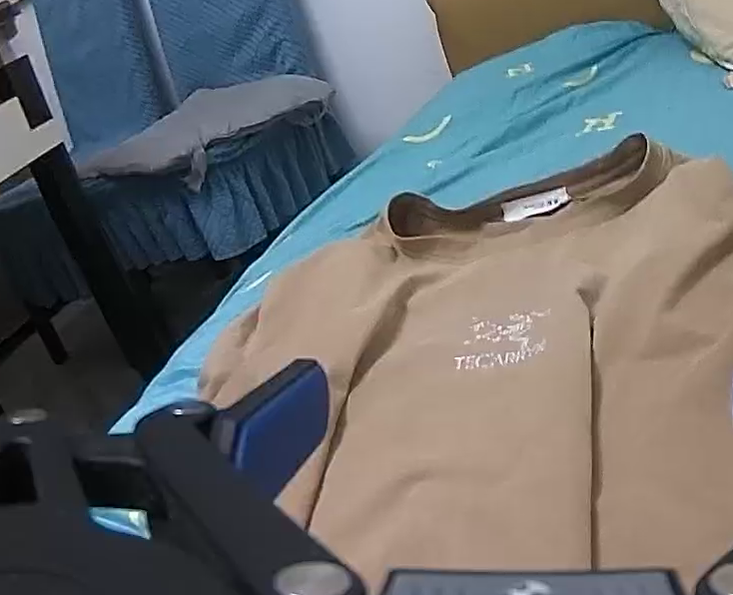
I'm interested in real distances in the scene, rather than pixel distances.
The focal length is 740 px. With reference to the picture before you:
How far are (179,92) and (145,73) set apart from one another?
113 millimetres

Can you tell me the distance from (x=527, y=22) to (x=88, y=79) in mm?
1124

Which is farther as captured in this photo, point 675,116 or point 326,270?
point 675,116

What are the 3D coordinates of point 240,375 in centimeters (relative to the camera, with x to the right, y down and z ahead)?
(-9.4, 5.8, 53.8)

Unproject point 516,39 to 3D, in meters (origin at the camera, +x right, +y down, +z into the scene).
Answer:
(0.228, -0.403, 1.093)

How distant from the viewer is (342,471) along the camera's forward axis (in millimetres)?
418

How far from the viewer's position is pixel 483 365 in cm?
45.1

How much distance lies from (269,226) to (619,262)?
0.873 metres

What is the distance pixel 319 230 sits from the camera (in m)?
0.758

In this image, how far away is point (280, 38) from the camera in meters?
1.412

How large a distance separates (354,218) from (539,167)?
0.190 meters

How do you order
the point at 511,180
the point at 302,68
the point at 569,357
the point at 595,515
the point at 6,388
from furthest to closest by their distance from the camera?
the point at 6,388 → the point at 302,68 → the point at 511,180 → the point at 569,357 → the point at 595,515

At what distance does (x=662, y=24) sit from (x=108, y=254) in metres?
0.871

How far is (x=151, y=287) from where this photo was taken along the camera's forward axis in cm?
145.1

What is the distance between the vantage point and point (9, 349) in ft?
6.237

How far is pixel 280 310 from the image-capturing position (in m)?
0.575

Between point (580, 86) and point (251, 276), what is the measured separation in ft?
1.469

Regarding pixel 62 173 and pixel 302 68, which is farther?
pixel 302 68

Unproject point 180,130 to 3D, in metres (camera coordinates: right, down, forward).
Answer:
(-0.341, -0.286, 1.279)

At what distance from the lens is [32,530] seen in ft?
0.221

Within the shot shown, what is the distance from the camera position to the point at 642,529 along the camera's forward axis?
0.305 meters

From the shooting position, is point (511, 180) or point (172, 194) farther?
point (172, 194)

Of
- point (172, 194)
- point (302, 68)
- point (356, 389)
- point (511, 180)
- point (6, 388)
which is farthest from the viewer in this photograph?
point (6, 388)
